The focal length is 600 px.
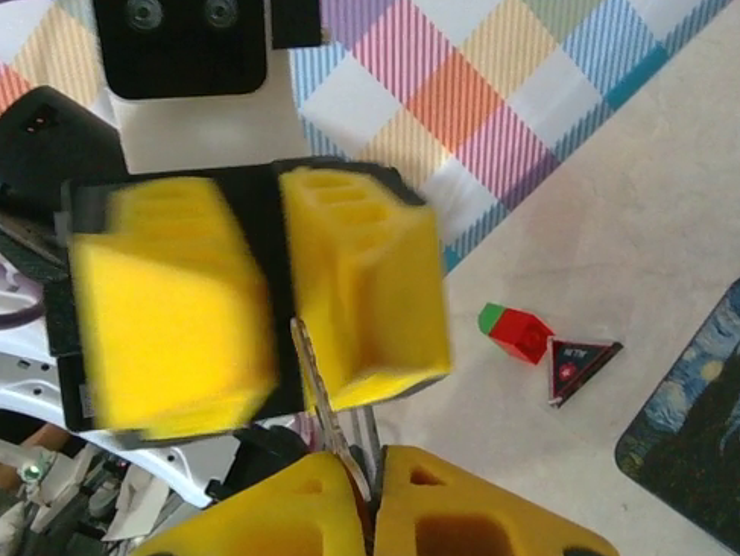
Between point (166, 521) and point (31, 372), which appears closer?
point (31, 372)

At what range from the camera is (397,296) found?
0.093 m

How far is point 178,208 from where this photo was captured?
0.116m

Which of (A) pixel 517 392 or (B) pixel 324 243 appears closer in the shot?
(B) pixel 324 243

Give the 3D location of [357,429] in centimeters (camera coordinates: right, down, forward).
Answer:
(-1.3, 15.9, 63.5)

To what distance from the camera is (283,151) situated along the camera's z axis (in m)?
0.168

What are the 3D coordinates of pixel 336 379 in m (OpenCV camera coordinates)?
(-0.006, 0.017, 0.103)

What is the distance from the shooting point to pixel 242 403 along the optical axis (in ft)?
0.284

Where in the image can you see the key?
(327,404)

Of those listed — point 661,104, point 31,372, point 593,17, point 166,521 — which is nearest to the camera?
point 31,372

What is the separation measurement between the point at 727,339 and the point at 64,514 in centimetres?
140.4

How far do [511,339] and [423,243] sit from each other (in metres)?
0.418

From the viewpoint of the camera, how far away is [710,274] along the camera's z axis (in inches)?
16.95

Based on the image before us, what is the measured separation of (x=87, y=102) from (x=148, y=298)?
656mm

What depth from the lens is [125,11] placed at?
142mm

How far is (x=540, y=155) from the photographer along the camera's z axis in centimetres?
74.6

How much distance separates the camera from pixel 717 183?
18.80 inches

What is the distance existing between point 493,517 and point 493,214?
723 millimetres
